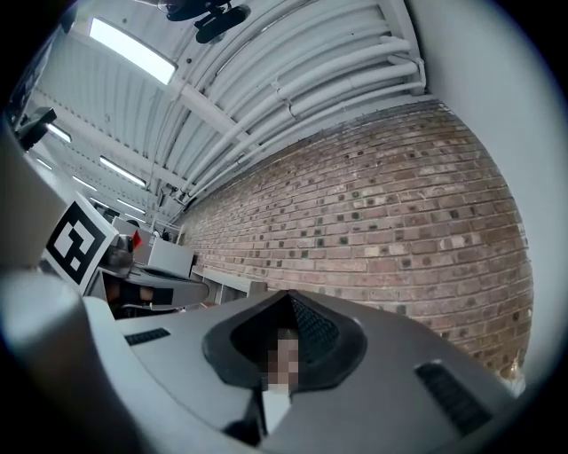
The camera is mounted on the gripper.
Camera-to-surface at (310,130) range? Answer in a sentence.
Along the camera's viewing axis, the surface at (310,130) is 103.0 cm out.
Any idea how far the surface at (358,193) is from the surface at (310,130)? Answer in a sentence.
As the crow flies, the surface at (358,193) to the surface at (310,130) is 80.5 cm.
Tell me by how much the surface at (358,193) is farther from the camera than the surface at (375,275). Answer in a sentence.
The camera's distance to the surface at (358,193) is greater than its distance to the surface at (375,275) by 16.5 cm.
depth of the surface at (344,199)
Answer in a sentence.
From the lens, the surface at (344,199) is about 65.3 cm away.
Depth reading at the surface at (177,246)? Answer in a sentence.
In camera coordinates, the surface at (177,246) has a depth of 124.7 cm.
